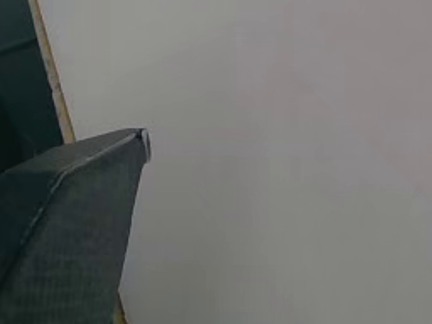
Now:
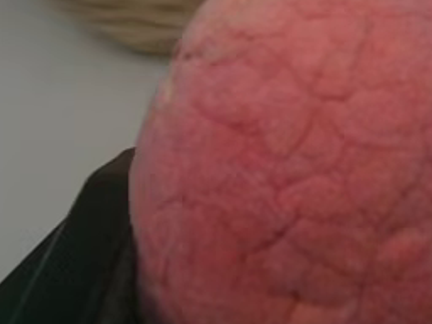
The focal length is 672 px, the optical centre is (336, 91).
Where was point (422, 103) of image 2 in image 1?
out of view
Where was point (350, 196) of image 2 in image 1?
out of view
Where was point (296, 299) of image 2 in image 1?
out of view
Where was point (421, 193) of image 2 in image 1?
out of view
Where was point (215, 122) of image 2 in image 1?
out of view
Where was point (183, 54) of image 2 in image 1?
moved
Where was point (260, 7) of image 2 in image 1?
moved
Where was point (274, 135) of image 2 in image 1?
out of view
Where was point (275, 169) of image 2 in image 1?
out of view
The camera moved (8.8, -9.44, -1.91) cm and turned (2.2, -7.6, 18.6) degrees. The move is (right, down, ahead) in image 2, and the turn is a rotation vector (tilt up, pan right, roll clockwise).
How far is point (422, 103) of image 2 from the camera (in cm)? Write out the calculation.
Match in image 1: out of view, so can't triangulate
Depth by eye ≈ 6.2 cm
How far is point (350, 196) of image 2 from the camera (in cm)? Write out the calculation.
Match in image 1: out of view, so can't triangulate
Depth by eye ≈ 6.0 cm
